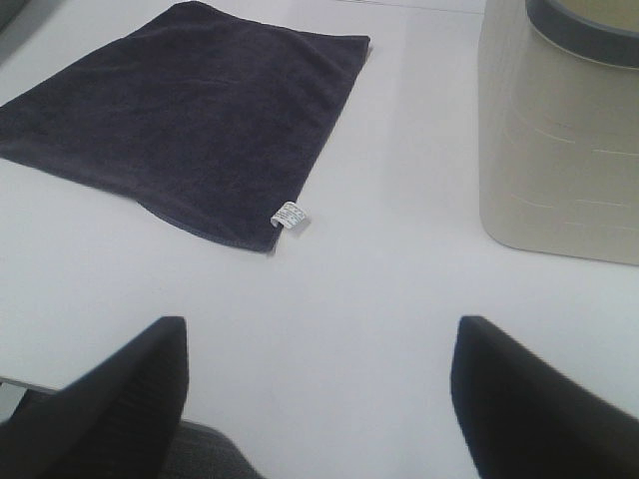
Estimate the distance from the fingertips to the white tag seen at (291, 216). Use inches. 12.9 in
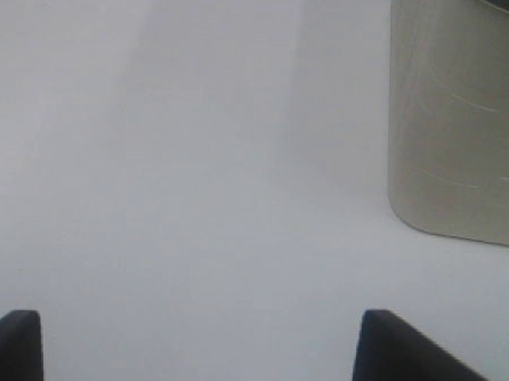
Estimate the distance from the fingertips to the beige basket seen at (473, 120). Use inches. 10.5 in
